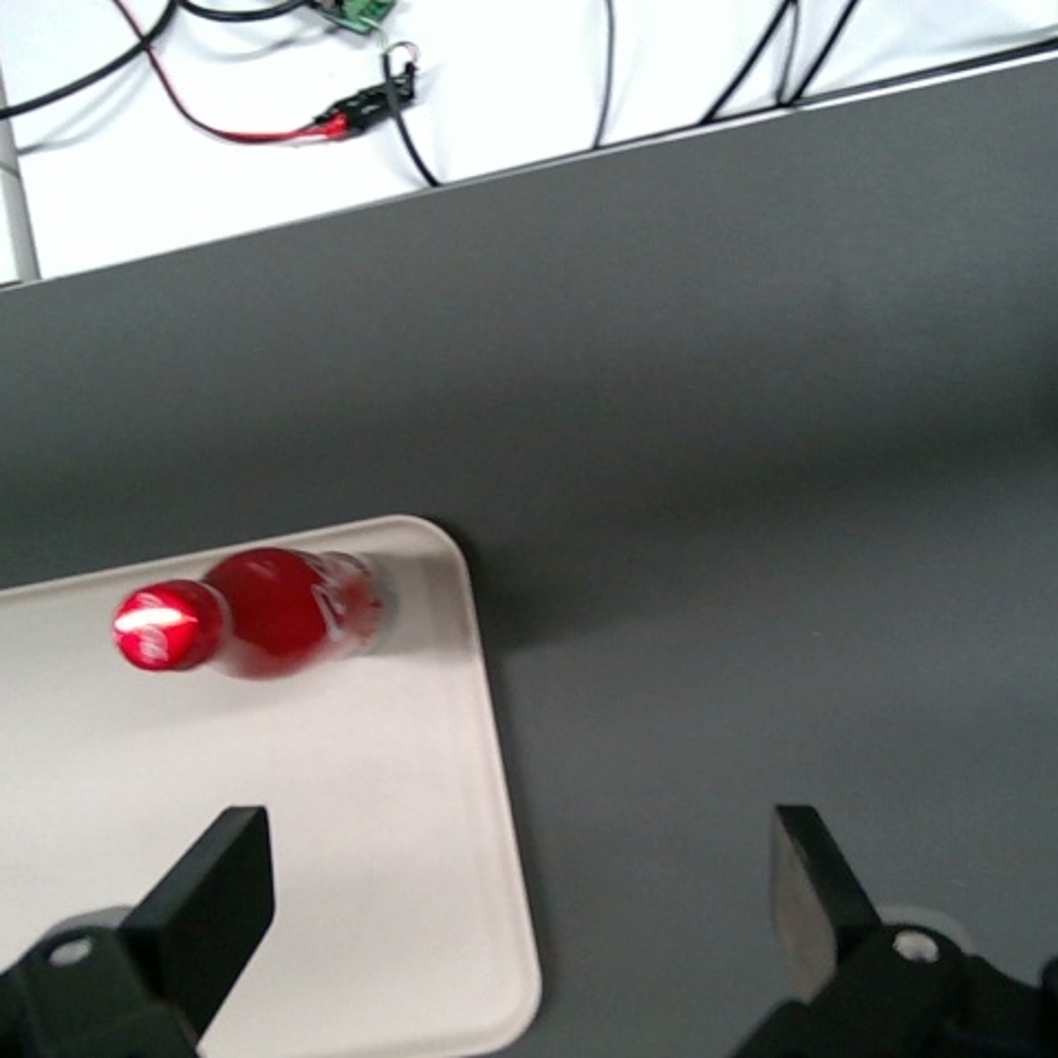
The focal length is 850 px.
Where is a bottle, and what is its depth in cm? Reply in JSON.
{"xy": [274, 611], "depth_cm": 29.5}
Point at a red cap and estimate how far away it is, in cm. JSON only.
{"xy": [170, 622], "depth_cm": 24.9}
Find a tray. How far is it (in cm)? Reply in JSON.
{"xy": [38, 776], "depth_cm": 43.6}
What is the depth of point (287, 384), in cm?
44.1
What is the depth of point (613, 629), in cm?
42.8
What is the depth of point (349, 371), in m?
0.440
